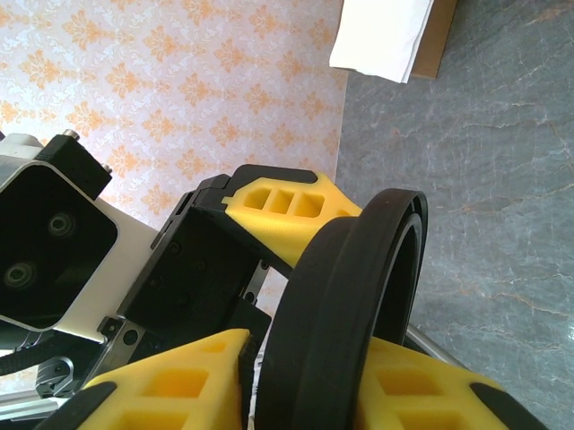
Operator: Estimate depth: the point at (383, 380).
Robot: Close to 3 inches.
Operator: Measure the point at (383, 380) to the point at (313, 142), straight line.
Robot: Roughly 29 inches in a straight line.
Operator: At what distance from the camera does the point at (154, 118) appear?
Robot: I'd say 25 inches.
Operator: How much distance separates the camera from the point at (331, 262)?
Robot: Estimated at 3 inches.
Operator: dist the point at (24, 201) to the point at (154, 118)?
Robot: They're about 23 inches apart.
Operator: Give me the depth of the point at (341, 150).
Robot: That's 28 inches.
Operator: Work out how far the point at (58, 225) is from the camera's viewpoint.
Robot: Looks like 4 inches.
